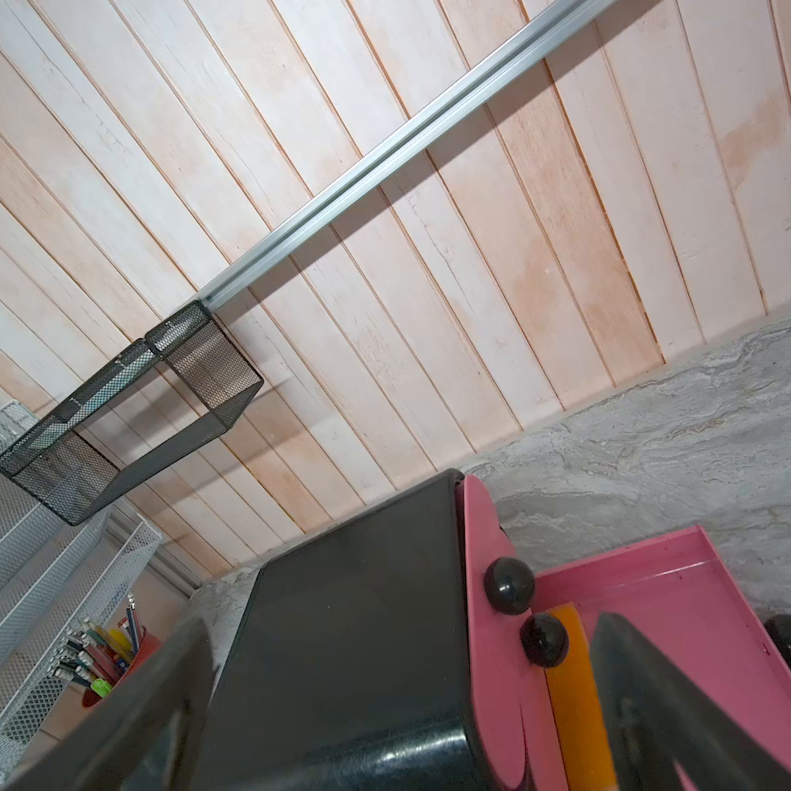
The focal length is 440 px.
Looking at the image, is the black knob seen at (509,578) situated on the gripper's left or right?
right

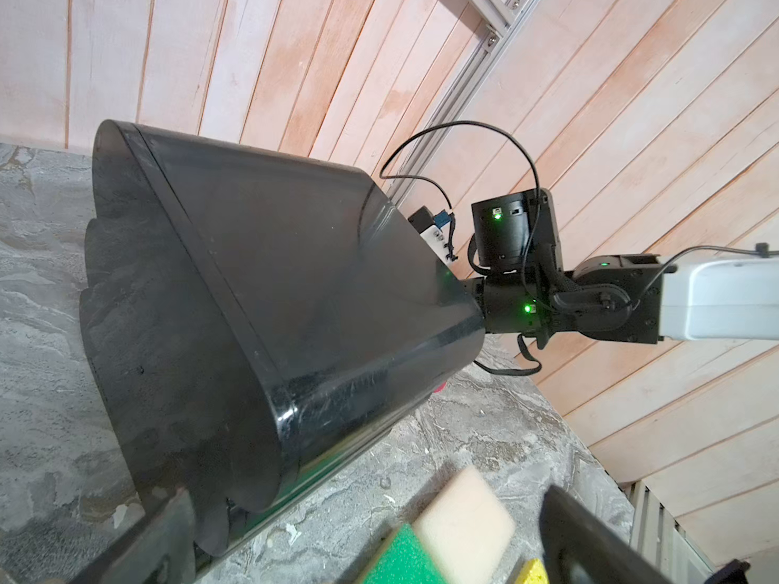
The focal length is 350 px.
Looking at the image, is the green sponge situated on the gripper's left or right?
right

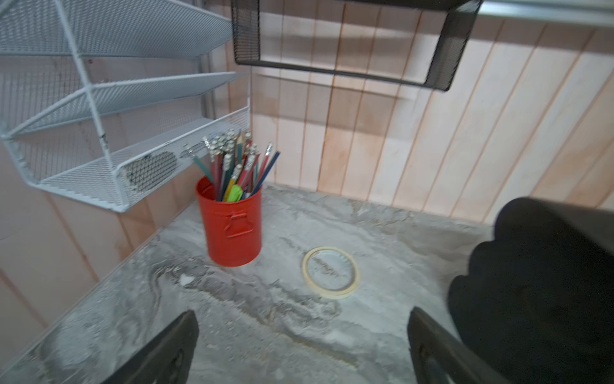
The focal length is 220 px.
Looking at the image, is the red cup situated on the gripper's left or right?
left

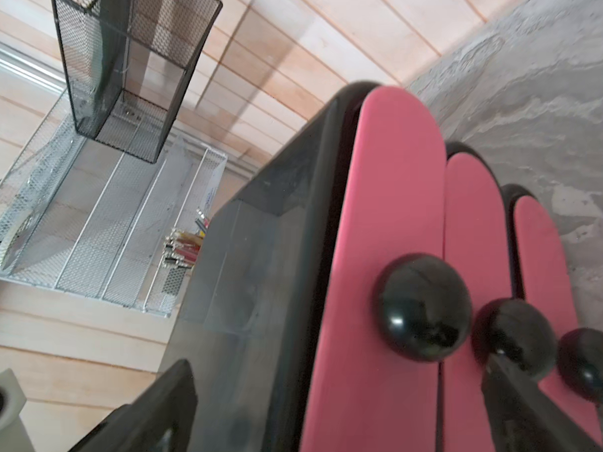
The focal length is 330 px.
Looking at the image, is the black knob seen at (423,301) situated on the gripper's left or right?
right

